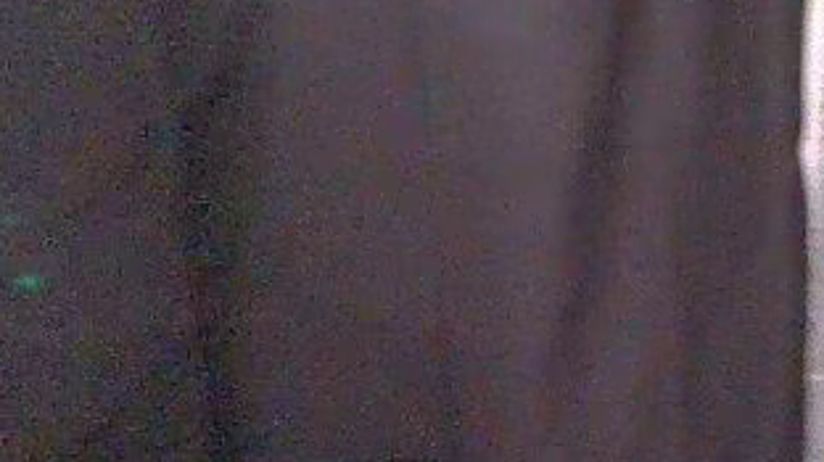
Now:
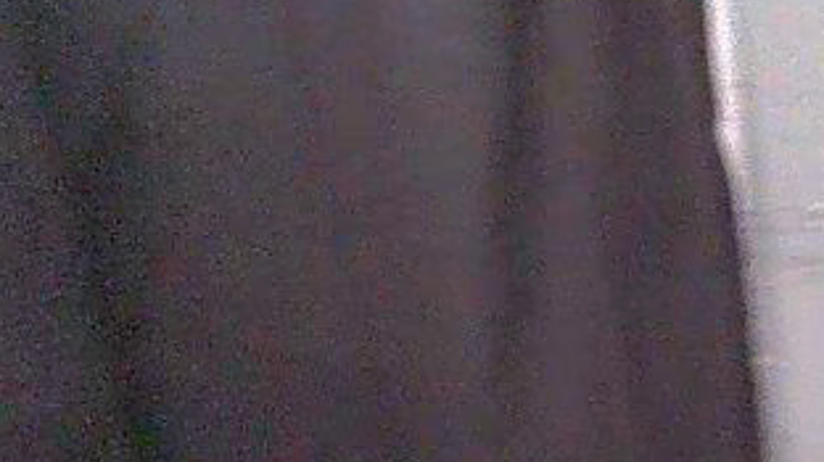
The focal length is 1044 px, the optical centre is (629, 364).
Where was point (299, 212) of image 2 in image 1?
[389, 177]
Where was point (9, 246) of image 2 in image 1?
[117, 177]
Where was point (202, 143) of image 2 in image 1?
[306, 101]
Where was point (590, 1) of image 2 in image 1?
[691, 8]
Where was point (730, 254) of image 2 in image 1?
[795, 269]
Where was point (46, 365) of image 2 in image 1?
[136, 293]
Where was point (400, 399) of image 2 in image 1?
[459, 369]
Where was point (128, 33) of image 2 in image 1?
out of view
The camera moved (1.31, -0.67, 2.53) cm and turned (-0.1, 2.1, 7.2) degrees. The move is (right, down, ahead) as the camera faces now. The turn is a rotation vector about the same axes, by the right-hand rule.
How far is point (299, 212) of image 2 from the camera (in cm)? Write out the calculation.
In image 1: (389, 177)
Lens distortion: small
Without the rotation = (389, 177) rotated by (0.1, -2.1, -7.2) degrees = (326, 208)
Shift in x = 326 − 299 = 27 px
Pixels from centre = 326 − 629 = -303 px
Depth = (focal length × move right − pixels from centre × move ahead) ÷ shift = (1044 × 1.31 − (-303) × 2.53) ÷ 27 = (1367.64 − (-766.59)) ÷ 27 = 2134.23 ÷ 27 = 79.0 cm
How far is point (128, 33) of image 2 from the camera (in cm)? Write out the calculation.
In image 1: out of view, so can't triangulate
Depth ≈ 71.0 cm
